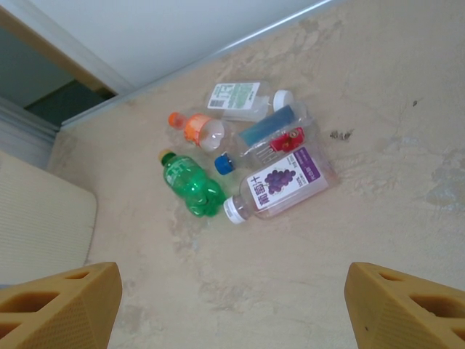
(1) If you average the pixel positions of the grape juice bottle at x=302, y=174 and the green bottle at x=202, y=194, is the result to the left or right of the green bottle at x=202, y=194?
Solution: right
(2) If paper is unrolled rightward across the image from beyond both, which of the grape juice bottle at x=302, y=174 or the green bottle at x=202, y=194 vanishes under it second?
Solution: the grape juice bottle
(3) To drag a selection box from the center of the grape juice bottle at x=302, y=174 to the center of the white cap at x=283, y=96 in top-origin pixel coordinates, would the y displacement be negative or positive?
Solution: negative
